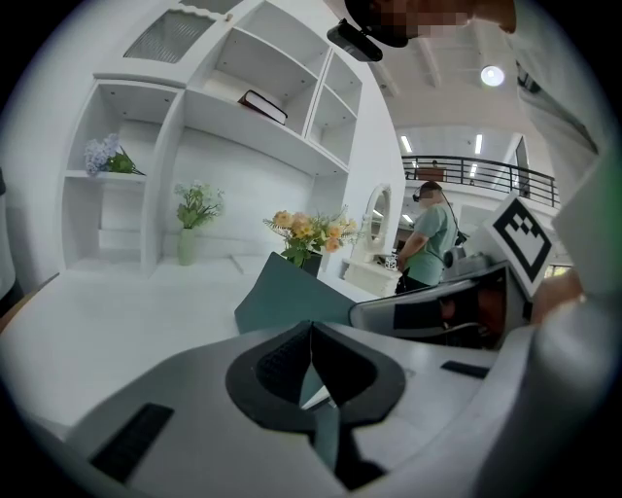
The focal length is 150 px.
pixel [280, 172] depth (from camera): 69.0 centimetres
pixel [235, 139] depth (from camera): 48.8 centimetres
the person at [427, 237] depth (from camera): 95.3 centimetres
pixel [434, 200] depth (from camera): 103.9 centimetres
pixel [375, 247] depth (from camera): 158.5 centimetres
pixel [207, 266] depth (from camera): 46.8 centimetres
